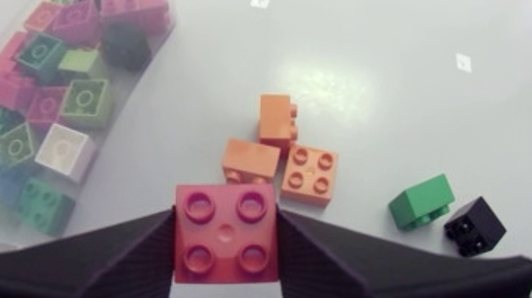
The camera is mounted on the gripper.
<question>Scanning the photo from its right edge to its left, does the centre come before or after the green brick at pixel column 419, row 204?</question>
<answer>after</answer>
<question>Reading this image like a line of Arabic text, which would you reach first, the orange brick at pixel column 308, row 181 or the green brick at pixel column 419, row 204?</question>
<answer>the green brick</answer>
